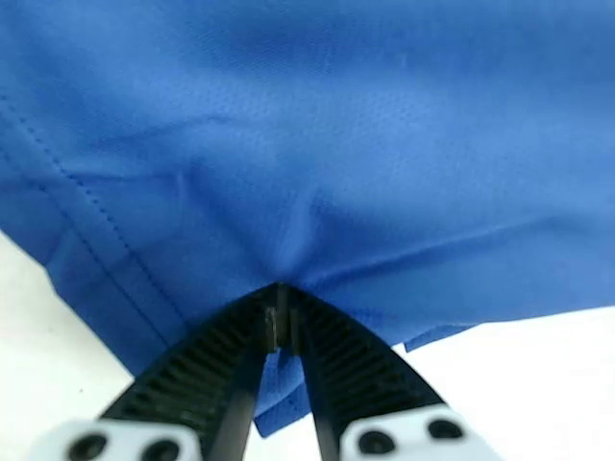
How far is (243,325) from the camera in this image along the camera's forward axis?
107mm

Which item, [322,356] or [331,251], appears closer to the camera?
[322,356]

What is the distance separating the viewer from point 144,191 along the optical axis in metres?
0.115

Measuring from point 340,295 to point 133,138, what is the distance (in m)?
0.073

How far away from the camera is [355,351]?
0.312ft

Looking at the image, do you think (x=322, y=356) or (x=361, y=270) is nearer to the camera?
(x=322, y=356)

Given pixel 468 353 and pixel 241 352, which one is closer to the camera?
pixel 241 352

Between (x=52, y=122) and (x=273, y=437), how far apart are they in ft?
0.376

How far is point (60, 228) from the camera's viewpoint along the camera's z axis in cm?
11.1

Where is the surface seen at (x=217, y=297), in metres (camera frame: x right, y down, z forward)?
(-0.026, 0.019, 0.124)

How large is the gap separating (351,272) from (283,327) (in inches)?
1.06

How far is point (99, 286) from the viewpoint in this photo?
0.384 feet

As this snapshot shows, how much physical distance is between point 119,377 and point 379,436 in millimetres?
87

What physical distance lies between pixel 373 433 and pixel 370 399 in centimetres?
1.0

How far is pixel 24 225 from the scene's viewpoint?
0.108 m

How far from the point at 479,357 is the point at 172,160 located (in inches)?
4.09

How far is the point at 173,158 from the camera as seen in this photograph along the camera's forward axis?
112 mm

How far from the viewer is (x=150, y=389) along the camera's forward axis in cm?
8.6

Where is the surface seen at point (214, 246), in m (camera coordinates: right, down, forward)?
(-0.026, 0.004, 0.122)

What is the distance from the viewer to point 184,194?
0.383 ft

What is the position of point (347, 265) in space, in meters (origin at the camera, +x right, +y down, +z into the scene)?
(0.012, 0.010, 0.131)
